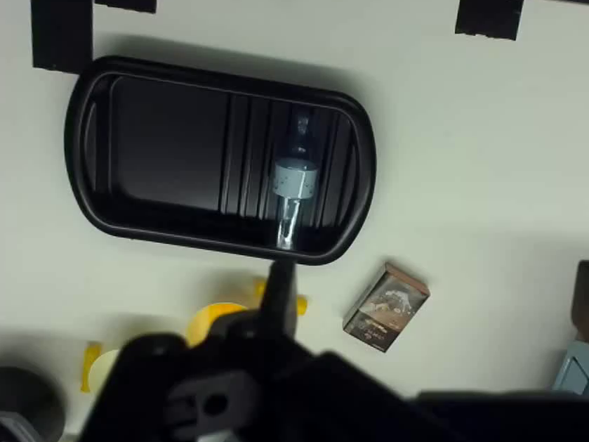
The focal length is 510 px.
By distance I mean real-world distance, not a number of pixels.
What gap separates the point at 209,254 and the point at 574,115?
1.129ft

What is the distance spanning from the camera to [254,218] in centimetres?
47.3

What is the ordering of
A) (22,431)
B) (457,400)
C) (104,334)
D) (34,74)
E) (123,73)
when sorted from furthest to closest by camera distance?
(104,334)
(22,431)
(34,74)
(123,73)
(457,400)

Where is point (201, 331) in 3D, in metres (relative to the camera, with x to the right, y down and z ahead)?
(-0.083, 0.100, 0.476)

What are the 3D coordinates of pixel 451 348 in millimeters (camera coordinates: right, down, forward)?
(156, 126, 504)

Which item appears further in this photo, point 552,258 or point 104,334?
point 104,334

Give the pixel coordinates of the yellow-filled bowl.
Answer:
(206, 322)

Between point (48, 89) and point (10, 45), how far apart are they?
0.142 feet

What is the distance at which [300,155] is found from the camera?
426mm

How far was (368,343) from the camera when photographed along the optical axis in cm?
48.7

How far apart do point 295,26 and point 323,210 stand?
0.15 meters

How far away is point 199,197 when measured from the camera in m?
0.47

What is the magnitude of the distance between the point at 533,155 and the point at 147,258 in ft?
1.19

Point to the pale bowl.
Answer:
[103,368]

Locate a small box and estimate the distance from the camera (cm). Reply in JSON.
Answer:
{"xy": [387, 308], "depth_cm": 47.2}

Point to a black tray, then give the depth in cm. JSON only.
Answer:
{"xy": [170, 147], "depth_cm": 45.7}

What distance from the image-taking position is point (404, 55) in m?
0.41

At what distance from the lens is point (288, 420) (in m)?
0.10

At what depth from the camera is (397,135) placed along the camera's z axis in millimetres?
434

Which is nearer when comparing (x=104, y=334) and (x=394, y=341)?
(x=394, y=341)

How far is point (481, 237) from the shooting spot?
0.46m
